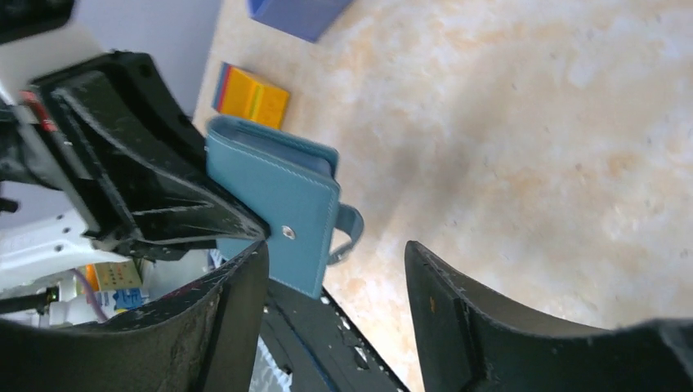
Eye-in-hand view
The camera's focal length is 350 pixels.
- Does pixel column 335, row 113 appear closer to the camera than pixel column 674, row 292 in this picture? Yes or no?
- no
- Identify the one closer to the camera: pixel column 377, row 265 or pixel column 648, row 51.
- pixel column 648, row 51
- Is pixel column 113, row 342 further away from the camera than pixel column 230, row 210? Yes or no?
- no
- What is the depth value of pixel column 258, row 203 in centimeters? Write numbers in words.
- twenty centimetres
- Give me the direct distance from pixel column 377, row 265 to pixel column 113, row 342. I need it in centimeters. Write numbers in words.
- twenty-six centimetres
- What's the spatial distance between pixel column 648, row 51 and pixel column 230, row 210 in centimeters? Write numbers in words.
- twenty-three centimetres
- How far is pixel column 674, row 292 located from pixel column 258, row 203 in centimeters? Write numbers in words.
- twenty-one centimetres
